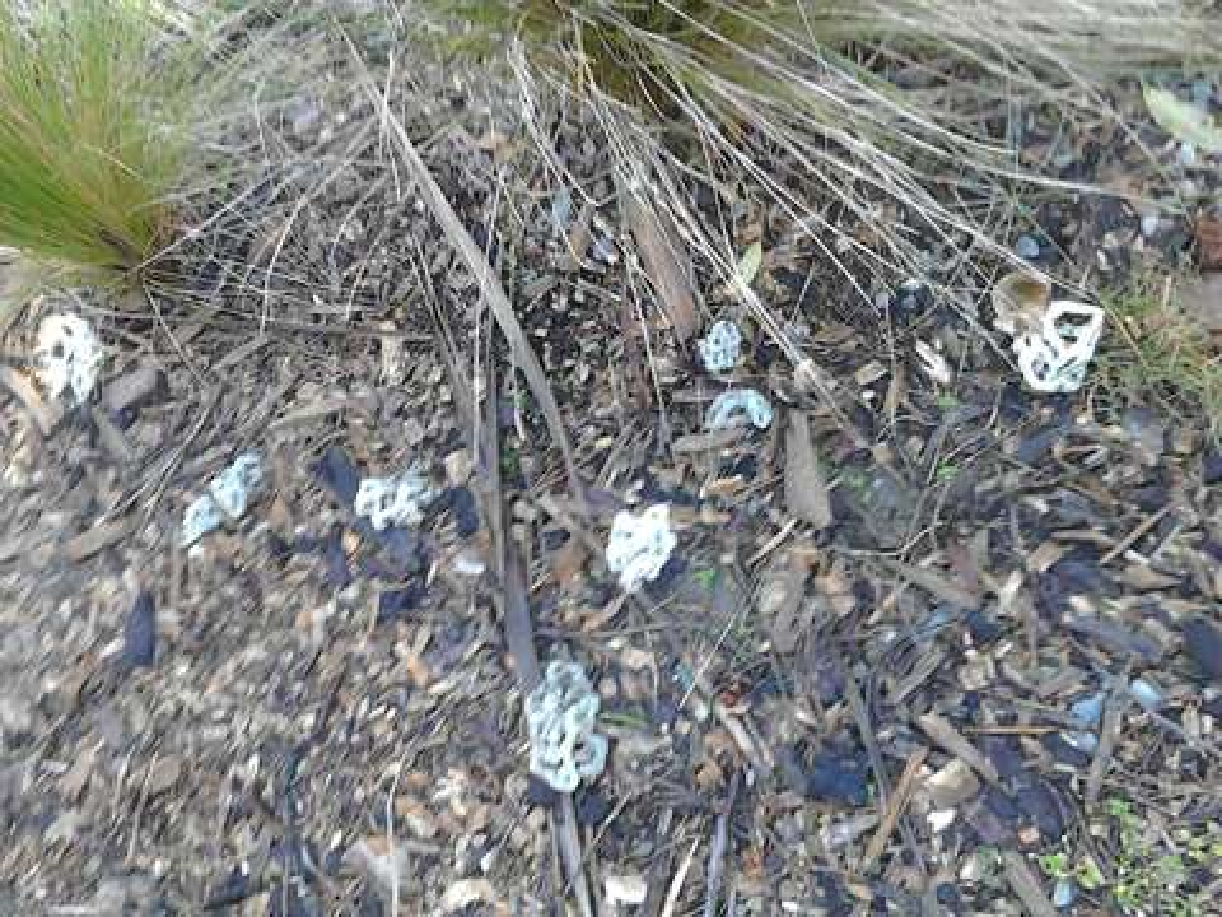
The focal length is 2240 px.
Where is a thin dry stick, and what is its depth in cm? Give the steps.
Pixel: (484, 289)
Edge pixels: (372, 90), (581, 508)
Size in pixels = sqrt((581 - 372)^2 + (508 - 90)^2) = 467 px
Actual size ≈ 34.7 cm
Distance = focal length * actual size / size in pixels = 2240 * 34.7 / 467 = 166.4 cm
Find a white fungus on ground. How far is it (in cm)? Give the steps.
Pixel: (563, 727)
Edge pixels: (561, 661), (568, 790)
Size in pixels = sqrt((568 - 561)^2 + (790 - 661)^2) = 129 px
Actual size ≈ 9.0 cm
Distance = focal length * actual size / size in pixels = 2240 * 9.0 / 129 = 156.3 cm
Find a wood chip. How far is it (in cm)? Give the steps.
Pixel: (663, 266)
Edge pixels: (630, 192), (691, 337)
Size in pixels = sqrt((691 - 630)^2 + (337 - 192)^2) = 157 px
Actual size ≈ 11.6 cm
Distance = focal length * actual size / size in pixels = 2240 * 11.6 / 157 = 165.5 cm
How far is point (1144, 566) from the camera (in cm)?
151.4
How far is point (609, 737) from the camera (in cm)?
155.1
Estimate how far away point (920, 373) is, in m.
1.588
